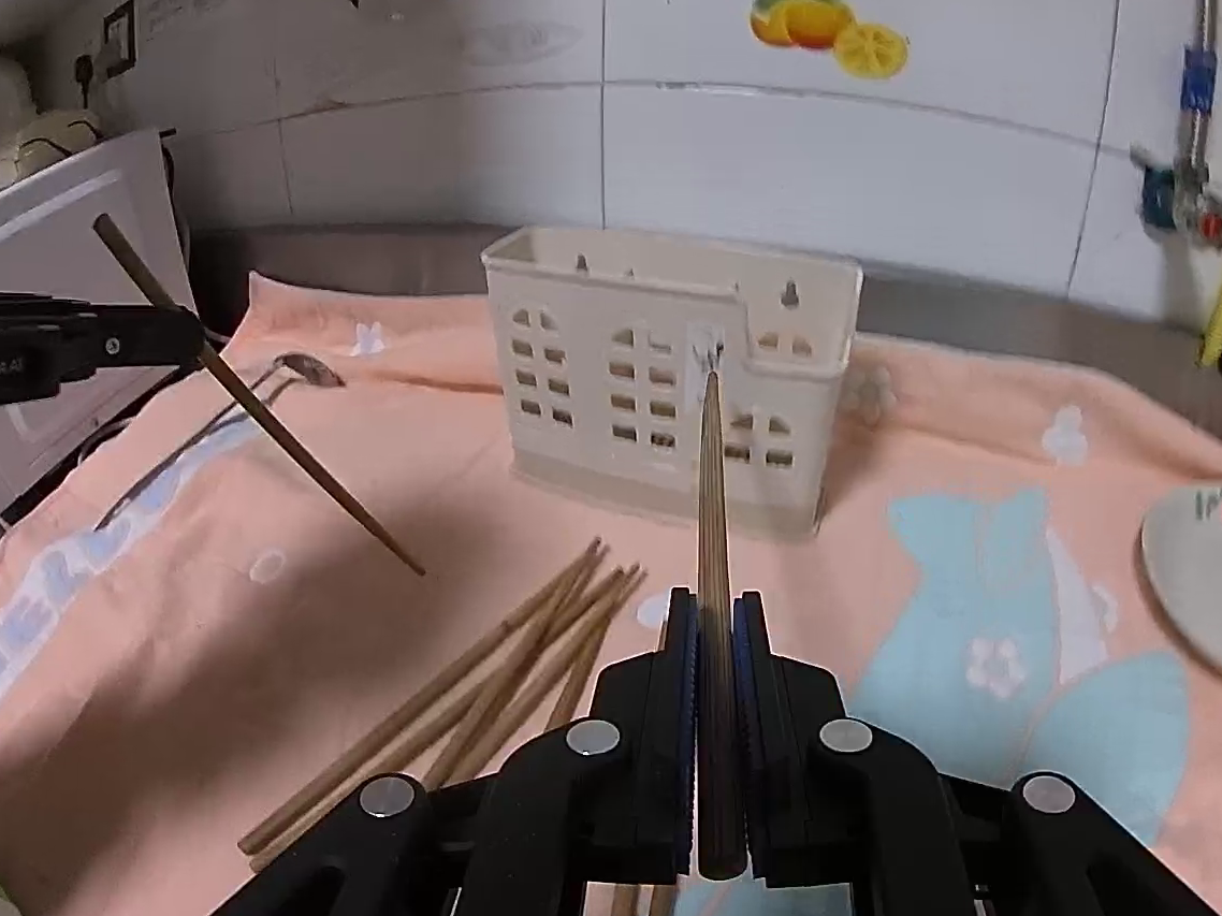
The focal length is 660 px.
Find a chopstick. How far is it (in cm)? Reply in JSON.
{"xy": [388, 729], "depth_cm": 25.0}
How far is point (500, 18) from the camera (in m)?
0.38
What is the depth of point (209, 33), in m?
0.41
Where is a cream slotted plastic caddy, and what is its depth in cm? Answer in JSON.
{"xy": [609, 328], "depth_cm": 31.9}
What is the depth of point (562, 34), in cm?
38.2
